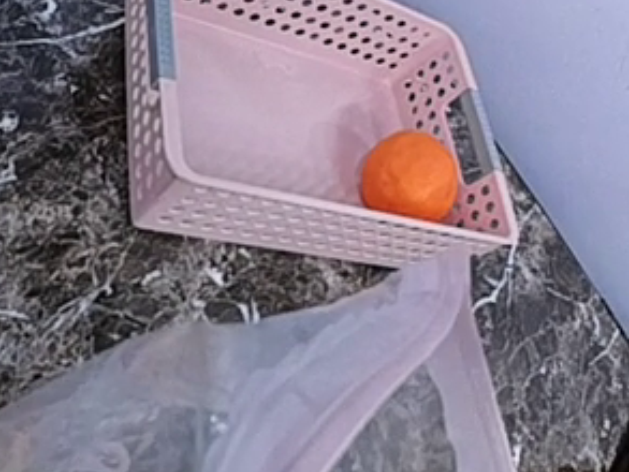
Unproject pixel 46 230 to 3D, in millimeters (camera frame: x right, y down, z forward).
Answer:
(-156, -3, 410)

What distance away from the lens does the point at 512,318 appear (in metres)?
0.648

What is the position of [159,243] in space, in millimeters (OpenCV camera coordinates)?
(-97, 5, 456)

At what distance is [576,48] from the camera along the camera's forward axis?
725 mm

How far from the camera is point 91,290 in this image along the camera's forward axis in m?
0.414

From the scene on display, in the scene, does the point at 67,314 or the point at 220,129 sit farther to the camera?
the point at 220,129

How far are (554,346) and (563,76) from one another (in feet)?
0.930

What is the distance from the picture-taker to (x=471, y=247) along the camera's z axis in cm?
55.2

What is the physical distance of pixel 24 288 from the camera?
1.273ft

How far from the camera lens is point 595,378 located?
2.288 feet

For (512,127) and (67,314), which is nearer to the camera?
(67,314)

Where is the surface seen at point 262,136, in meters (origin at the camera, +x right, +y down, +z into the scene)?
(-0.038, -0.074, 0.543)

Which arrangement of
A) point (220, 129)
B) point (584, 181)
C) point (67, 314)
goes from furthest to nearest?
1. point (584, 181)
2. point (220, 129)
3. point (67, 314)

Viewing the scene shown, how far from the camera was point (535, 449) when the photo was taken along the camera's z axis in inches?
23.61

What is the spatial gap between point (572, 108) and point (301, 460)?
735 mm

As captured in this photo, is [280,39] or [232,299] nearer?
[232,299]

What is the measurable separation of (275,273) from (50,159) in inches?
6.65

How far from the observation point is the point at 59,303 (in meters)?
0.397

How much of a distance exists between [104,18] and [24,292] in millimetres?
225

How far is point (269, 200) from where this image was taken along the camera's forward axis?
431 millimetres

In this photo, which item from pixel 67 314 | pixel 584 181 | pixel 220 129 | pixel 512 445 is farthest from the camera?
pixel 584 181

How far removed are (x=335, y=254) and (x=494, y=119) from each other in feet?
1.226

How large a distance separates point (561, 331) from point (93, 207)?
1.530 ft
